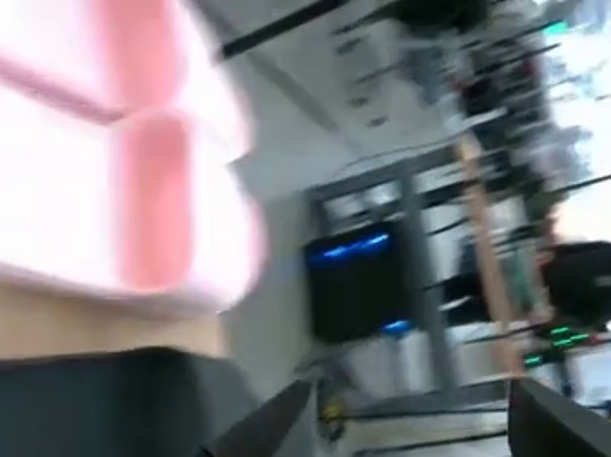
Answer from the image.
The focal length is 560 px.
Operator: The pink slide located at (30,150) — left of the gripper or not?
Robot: yep
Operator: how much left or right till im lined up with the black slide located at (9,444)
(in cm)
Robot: Should be 13.6 centimeters to the left.
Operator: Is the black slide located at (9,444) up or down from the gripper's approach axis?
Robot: You'd move down.
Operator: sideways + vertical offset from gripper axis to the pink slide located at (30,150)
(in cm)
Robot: You'd move 14.5 centimeters to the left and 3.7 centimeters up.
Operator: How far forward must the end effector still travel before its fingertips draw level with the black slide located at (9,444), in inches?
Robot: Approximately 2.9 inches.
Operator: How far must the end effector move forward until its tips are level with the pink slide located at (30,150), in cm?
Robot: That'd be 13.9 centimeters.
